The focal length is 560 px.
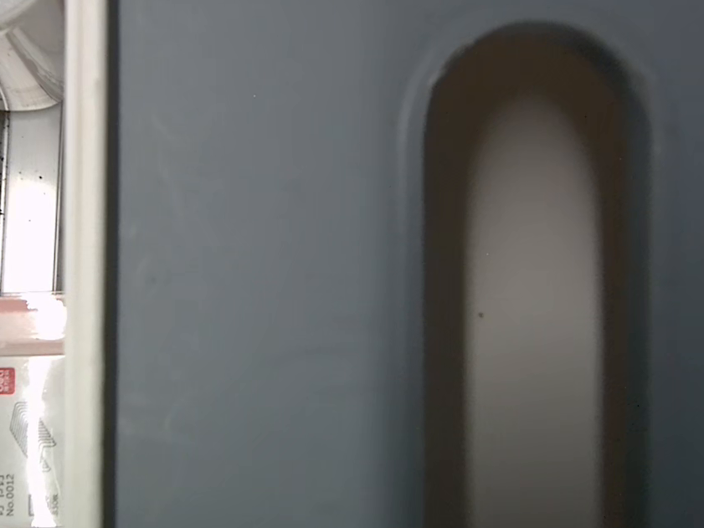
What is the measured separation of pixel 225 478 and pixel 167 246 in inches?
1.17

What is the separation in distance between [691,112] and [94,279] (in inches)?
3.28

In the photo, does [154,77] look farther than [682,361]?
No

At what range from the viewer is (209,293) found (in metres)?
0.073

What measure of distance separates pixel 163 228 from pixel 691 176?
0.072 m

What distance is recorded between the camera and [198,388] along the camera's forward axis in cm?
7.3

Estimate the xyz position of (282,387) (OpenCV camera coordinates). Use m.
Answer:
(-0.010, 0.015, 0.076)

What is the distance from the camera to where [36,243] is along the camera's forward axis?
0.646 ft

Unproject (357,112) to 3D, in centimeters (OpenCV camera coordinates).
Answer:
(0.0, -1.9, 7.7)

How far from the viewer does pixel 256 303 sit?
0.074 m

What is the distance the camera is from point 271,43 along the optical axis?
0.241 feet

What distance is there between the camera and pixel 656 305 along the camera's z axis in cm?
9.0

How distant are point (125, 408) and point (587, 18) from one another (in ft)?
0.257

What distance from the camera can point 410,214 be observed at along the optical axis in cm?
7.9

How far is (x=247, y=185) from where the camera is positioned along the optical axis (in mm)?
74

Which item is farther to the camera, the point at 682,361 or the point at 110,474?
the point at 682,361

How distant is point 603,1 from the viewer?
0.083 meters

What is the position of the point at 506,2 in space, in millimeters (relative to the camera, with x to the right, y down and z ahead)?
(20, -33, 80)

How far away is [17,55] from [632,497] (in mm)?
168
